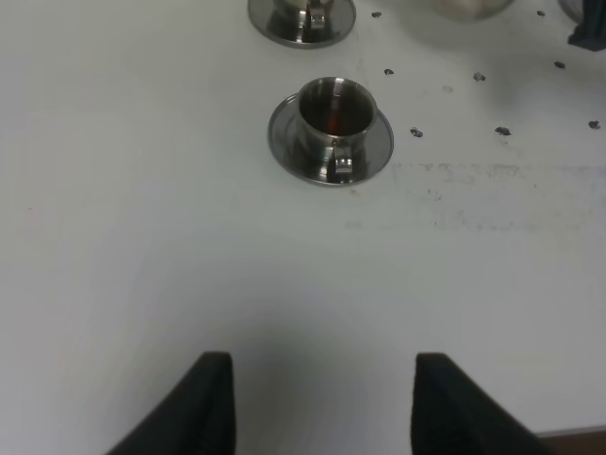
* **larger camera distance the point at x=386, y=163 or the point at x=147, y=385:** the point at x=386, y=163
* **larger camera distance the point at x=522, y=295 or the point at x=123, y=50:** the point at x=123, y=50
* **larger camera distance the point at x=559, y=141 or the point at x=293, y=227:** the point at x=559, y=141
